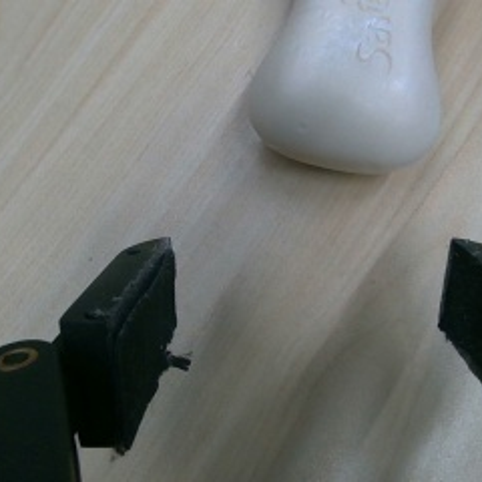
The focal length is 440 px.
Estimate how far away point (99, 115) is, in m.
0.142
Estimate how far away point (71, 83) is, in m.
0.145
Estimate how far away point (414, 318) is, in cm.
12.4
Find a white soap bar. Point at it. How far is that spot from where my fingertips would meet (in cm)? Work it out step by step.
Where the fingertips would meet: pixel (310, 266), depth ≈ 11.2 cm
White soap bar: pixel (344, 93), depth ≈ 10.7 cm
Ahead = object depth - fingertip depth = 10.7 - 11.2 = -0.5 cm
Right of the fingertips ≈ 0.8 cm
Down from the fingertips ≈ -4.3 cm
Straight-line distance = sqrt(ahead^2 + right^2 + down^2) = sqrt((-0.5)^2 + 0.8^2 + (-4.3)^2) = 4.4 cm
